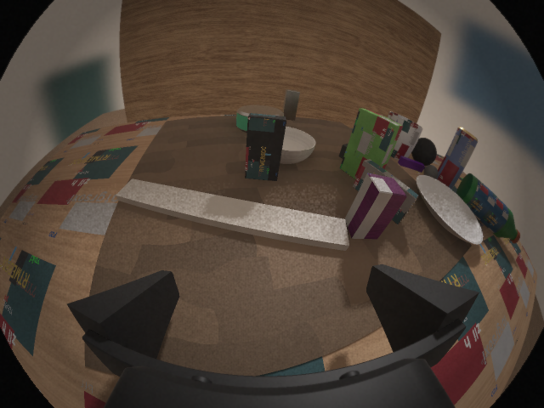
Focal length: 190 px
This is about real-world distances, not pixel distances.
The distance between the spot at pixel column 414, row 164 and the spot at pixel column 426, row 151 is 5.7 centimeters.
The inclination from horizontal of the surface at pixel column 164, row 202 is 0 degrees.
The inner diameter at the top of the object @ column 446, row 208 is 14.7 centimeters.
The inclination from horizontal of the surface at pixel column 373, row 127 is 90 degrees.
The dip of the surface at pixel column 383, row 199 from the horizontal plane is 90 degrees.
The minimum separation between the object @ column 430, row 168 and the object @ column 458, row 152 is 1.6 centimeters.
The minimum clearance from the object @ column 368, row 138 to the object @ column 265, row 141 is 9.5 centimeters.
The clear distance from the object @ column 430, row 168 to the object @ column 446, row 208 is 1.8 centimeters.
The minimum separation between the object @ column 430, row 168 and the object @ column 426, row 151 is 3.5 centimeters.
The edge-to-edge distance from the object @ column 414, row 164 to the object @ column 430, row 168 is 1.0 centimeters.
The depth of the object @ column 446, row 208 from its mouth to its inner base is 1.6 centimeters.
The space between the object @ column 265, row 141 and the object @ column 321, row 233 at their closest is 4.2 centimeters.
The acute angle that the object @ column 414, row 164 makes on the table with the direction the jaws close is 6 degrees.
